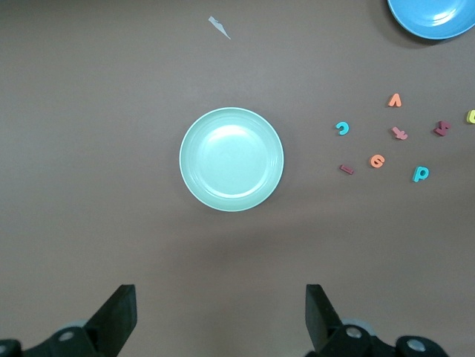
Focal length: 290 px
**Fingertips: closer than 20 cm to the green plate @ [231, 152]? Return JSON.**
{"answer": false}

